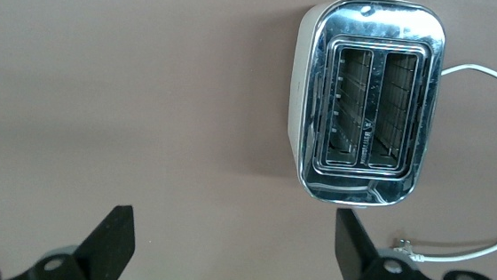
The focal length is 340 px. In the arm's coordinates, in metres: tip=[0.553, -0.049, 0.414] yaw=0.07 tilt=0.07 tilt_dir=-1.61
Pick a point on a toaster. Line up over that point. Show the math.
Toaster: pixel (369, 98)
Going straight down, the gripper lands at: (253, 80)
Error right in the image ≈ 0.135 m
Error up in the image ≈ 0.008 m (measured parallel to the ground, though from here the point appears below the landing spot)
Image right, in the arm's axes = (cos(yaw), sin(yaw)) = (cos(0.07), sin(0.07)) = (0.998, 0.070)
Image up, in the arm's axes = (-sin(yaw), cos(yaw)) = (-0.070, 0.998)
Move = error right × image right + error up × image up = 0.135 × (0.998, 0.070) + 0.008 × (-0.070, 0.998) = (0.134, 0.017) m
Target = tip + move = (0.553, -0.049) + (0.134, 0.017) = (0.687, -0.032) m
Distance to move = √(0.134² + 0.017²) = 0.135 m
Lined up before moving (within 0.02 m)? 0.135 ≥ 0.02, so no
